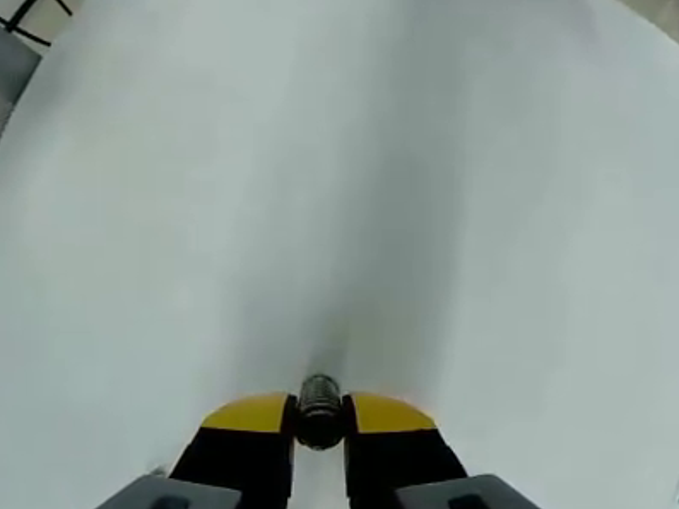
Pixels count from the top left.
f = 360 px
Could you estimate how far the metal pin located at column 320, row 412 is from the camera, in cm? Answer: 10.2cm
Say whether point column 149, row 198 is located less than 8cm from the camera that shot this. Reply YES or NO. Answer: NO
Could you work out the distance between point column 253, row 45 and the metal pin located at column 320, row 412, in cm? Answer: 19.3cm
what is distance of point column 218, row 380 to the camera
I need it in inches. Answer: 5.8in
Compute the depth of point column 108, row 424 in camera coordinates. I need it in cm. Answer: 13.7cm
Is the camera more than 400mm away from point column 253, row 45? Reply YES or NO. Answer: NO
